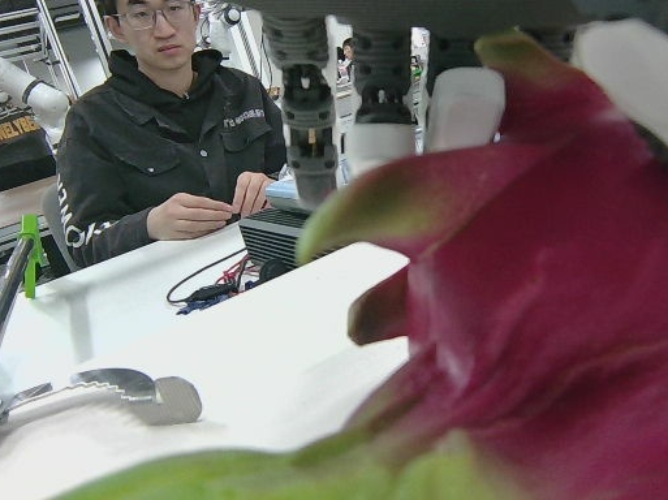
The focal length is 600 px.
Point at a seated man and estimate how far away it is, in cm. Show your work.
Pixel: (172, 149)
Endpoints: (70, 110), (261, 85)
Size in pixels = sqrt((261 - 70)^2 + (110 - 85)^2) = 193 px
Actual size ≈ 41.1 cm
Distance from the camera = focal length * actual size / size in pixels = 600 * 41.1 / 193 = 127.8 cm
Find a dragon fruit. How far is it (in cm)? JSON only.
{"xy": [600, 330], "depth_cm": 10.0}
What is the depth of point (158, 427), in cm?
24.8
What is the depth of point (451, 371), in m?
0.12
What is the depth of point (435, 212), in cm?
11.3
